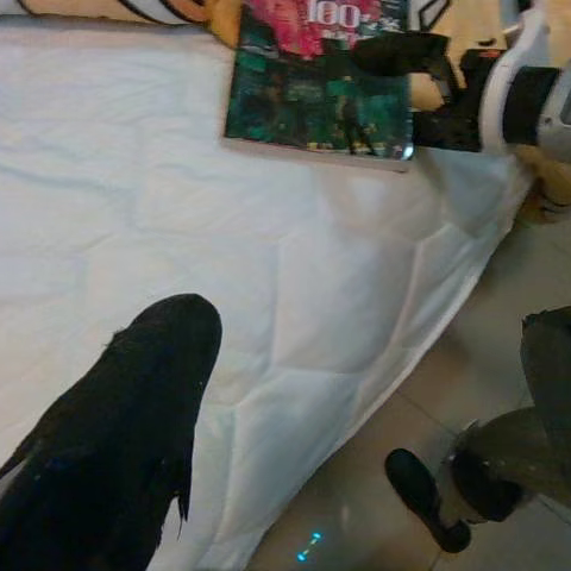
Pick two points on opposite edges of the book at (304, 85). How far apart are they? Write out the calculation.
Physical size ≈ 13.6 cm
Endpoints: (231, 85), (409, 85)
Apparent size = 409 − 231 = 178 px
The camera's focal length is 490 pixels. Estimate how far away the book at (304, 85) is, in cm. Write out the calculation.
Depth = focal length × physical size ÷ apparent size = 490 × 13.6 ÷ 178 = 37.4 cm
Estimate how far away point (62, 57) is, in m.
0.357
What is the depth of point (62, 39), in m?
0.365
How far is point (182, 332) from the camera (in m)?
0.084
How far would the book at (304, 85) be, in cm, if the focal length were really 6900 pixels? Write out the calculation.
Depth = focal length × physical size ÷ apparent size = 6900 × 13.6 ÷ 178 = 527.2 cm
